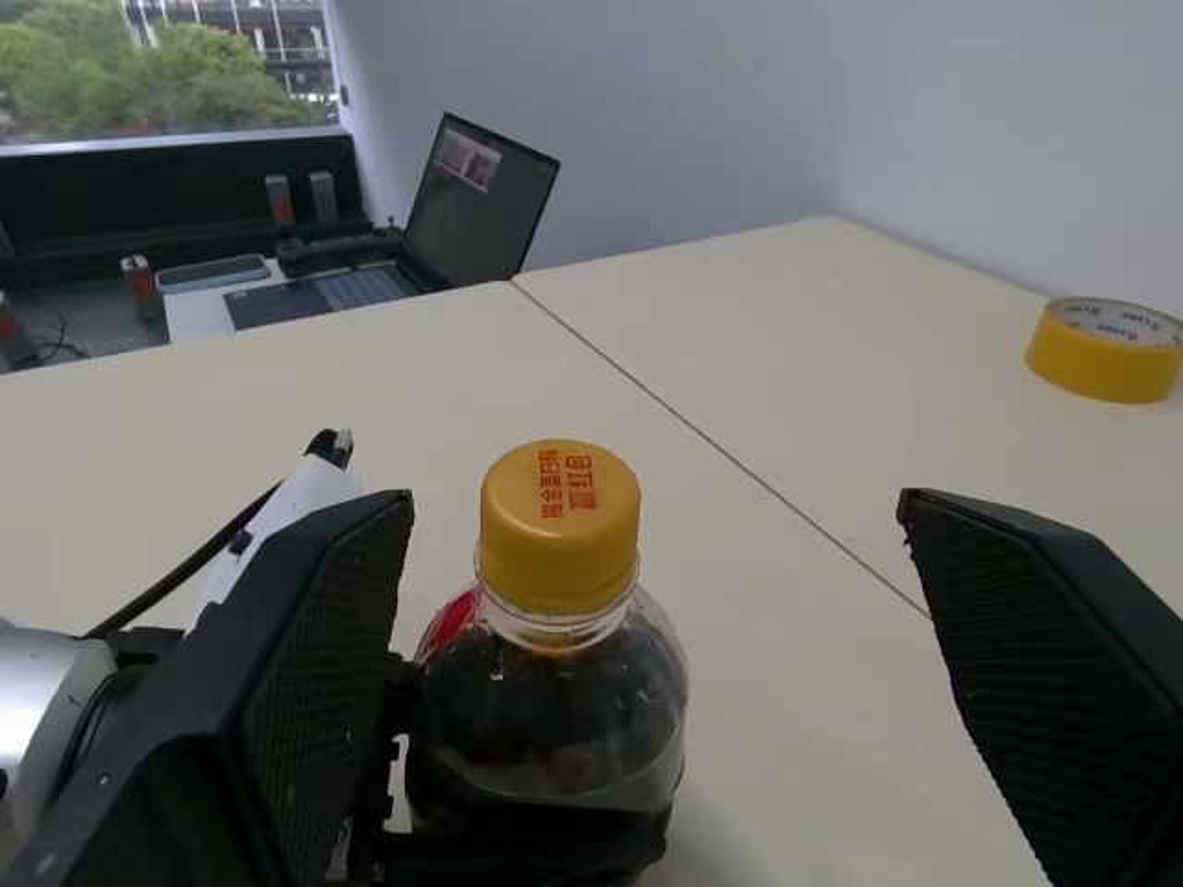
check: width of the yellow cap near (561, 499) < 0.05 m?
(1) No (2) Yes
2
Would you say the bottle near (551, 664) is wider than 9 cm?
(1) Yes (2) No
2
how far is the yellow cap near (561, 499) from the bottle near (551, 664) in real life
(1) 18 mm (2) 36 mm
2
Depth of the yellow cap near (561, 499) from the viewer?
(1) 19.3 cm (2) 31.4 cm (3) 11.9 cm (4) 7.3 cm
3
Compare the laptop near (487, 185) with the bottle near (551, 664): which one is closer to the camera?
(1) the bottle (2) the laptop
1
